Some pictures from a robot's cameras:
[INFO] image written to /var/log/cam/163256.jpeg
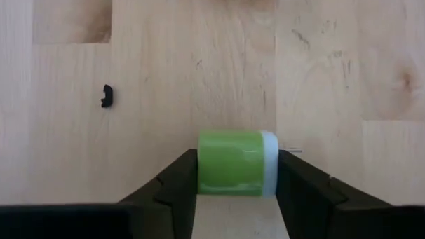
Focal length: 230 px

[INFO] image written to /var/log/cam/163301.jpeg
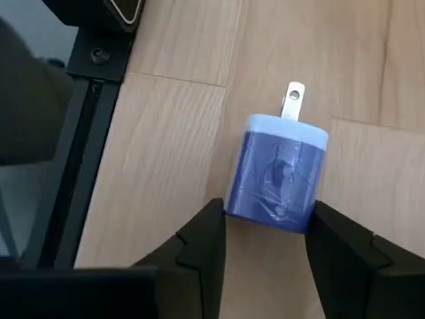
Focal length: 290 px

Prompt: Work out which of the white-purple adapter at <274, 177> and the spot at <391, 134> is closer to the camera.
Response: The white-purple adapter at <274, 177>

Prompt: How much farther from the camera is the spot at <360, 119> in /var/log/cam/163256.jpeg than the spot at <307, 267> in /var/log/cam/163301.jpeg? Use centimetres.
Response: 2.1 centimeters

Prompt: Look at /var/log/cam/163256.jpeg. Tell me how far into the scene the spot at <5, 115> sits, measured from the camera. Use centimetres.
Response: 13.2 centimeters

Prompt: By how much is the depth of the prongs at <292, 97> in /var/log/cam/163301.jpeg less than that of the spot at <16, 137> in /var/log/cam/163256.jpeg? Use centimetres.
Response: 2.0 centimeters

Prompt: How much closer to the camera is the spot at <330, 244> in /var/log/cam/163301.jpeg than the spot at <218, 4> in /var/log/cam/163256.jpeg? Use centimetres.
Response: 5.4 centimeters

